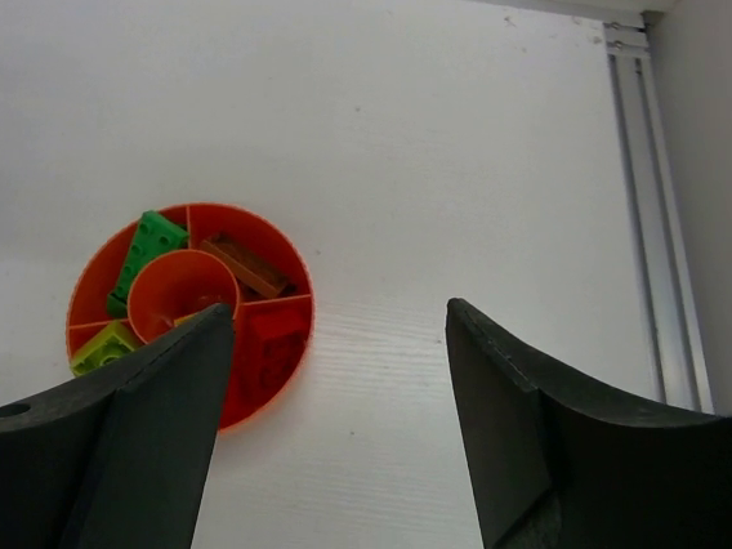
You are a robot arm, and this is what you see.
[request] What's the lateral misalignment of the green brick at [115, 342] relative to the jaws?
[reply] Left by 5.2 inches.
[request] fingertips to the green brick at [115, 342], forward component along the tool axis only?
[reply] 2.5 inches.
